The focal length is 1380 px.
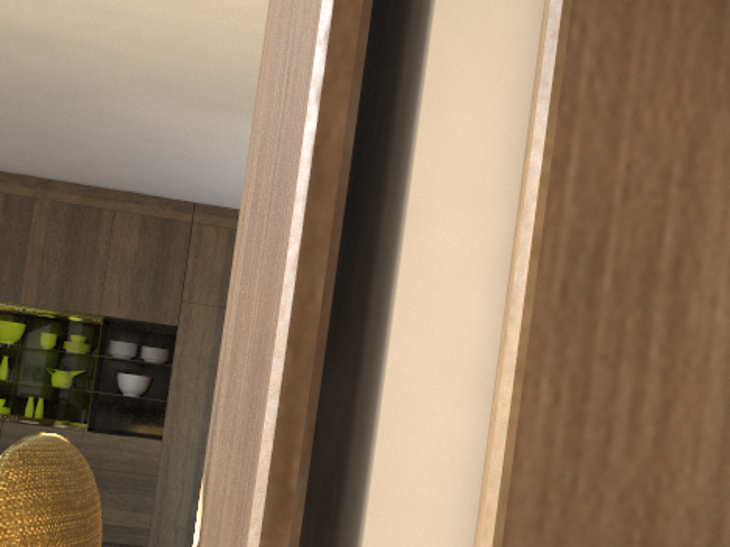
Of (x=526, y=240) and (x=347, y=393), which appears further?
(x=347, y=393)

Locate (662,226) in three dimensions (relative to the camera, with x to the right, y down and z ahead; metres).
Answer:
(0.08, -0.01, 0.39)

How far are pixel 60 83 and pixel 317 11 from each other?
7129 millimetres

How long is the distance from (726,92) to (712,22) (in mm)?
20

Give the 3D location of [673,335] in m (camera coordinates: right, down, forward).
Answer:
(0.09, 0.02, 0.38)

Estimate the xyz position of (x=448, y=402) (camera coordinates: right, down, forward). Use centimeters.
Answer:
(2, 4, 40)

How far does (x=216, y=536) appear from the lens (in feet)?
2.59

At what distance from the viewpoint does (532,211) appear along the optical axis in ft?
1.26

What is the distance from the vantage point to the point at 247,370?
24.9 inches

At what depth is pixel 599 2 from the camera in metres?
0.39

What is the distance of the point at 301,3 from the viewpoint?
1.94 feet

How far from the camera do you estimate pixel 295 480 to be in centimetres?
38

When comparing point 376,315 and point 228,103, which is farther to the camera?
point 228,103

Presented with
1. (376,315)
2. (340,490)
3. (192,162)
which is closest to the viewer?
(376,315)

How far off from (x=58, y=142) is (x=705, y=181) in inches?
353

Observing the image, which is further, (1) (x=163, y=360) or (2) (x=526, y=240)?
(1) (x=163, y=360)

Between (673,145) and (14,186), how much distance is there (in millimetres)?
10642

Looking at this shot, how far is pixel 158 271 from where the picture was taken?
35.2 feet

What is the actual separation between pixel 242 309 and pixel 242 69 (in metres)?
5.58

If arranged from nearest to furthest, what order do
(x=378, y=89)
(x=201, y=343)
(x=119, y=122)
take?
(x=378, y=89), (x=119, y=122), (x=201, y=343)

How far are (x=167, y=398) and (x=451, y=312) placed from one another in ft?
36.8

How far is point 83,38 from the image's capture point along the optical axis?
20.8 feet

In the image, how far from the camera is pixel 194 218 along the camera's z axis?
1080 centimetres
